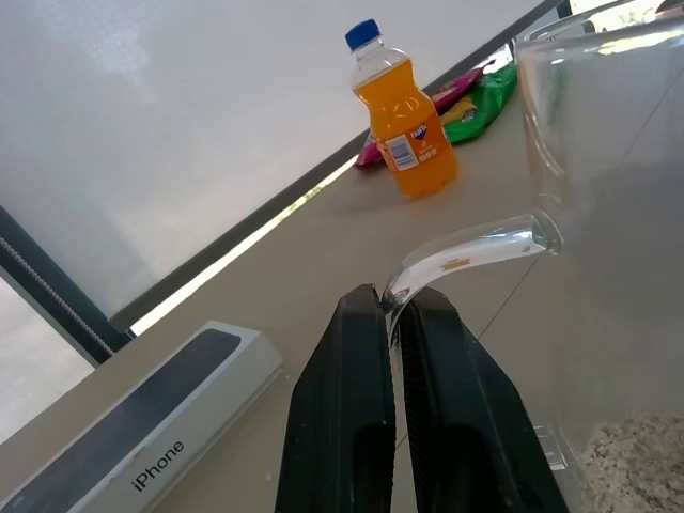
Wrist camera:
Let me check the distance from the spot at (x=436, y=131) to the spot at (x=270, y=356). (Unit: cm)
About 25.8 cm, straight-line.
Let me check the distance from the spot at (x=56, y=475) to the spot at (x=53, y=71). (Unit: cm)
About 53.2 cm, straight-line.
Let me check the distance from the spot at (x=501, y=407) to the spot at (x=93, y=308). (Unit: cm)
About 65.5 cm, straight-line.
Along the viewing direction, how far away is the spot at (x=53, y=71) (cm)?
Maybe 55.3 cm.
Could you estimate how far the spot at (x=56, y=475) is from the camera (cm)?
Around 24.4 cm.
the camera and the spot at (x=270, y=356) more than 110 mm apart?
yes
